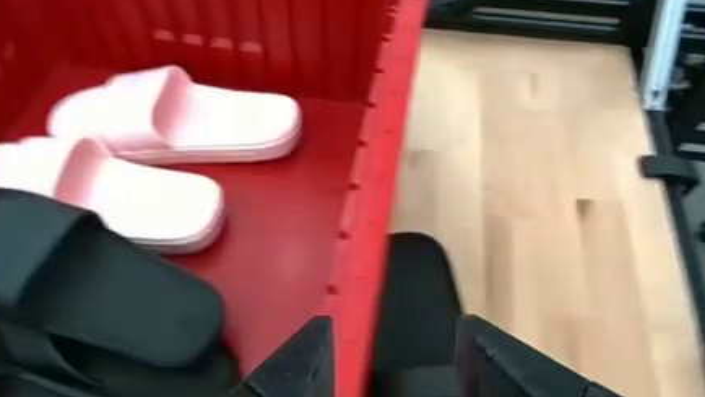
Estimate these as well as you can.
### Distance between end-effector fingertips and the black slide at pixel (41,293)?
Estimated at 33.4 centimetres.

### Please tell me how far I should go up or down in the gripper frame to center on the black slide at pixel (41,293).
Move the gripper 10.1 centimetres down.

